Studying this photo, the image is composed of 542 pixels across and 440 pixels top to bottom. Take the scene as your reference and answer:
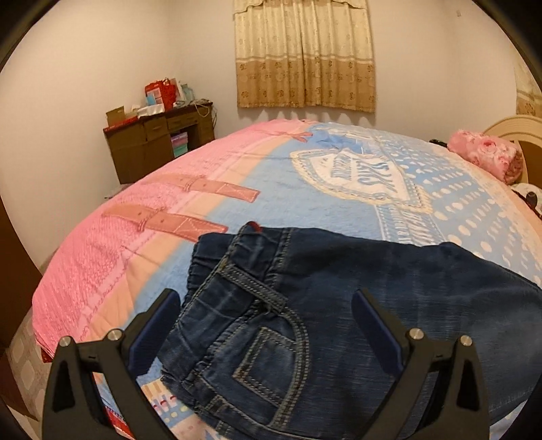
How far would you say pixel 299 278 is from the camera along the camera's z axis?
18.3 cm

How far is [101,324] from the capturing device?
0.542 feet

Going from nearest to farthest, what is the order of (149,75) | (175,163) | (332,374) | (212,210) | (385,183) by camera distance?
(332,374), (212,210), (385,183), (175,163), (149,75)

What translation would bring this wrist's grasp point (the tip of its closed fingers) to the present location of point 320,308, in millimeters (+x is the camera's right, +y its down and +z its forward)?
(47, 31, 33)

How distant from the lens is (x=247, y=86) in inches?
74.42

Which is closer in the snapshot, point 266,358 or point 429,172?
point 266,358

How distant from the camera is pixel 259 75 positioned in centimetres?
177.4

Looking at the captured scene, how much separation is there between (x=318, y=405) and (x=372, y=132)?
133.1cm

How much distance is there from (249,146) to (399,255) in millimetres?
487

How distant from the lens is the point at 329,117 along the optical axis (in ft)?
6.296

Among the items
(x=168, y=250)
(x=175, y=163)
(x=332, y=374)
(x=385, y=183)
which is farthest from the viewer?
(x=175, y=163)

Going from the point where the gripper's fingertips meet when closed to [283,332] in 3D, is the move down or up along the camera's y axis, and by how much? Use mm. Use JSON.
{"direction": "down", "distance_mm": 49}

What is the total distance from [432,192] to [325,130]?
66.0 centimetres

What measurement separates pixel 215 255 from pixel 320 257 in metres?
0.101

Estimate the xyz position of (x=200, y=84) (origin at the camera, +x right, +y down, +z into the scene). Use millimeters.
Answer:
(-799, -1830, 2013)

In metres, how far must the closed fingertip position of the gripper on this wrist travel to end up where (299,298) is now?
0.057

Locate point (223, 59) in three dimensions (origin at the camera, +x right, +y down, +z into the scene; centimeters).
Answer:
(-48.5, -201.0, 176.3)

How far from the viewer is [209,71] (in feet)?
6.205

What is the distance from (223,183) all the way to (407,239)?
0.337 m

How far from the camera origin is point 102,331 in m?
0.160

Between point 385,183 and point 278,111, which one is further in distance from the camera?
point 278,111

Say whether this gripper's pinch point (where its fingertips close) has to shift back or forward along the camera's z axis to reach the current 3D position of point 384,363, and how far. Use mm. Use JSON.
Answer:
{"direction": "back", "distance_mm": 71}

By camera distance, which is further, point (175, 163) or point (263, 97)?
point (263, 97)

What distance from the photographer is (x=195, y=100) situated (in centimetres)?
209.3

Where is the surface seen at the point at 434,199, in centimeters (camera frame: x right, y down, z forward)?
(38.1, -7.2, 34.6)

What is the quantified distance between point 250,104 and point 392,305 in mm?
2399

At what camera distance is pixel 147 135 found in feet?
4.513
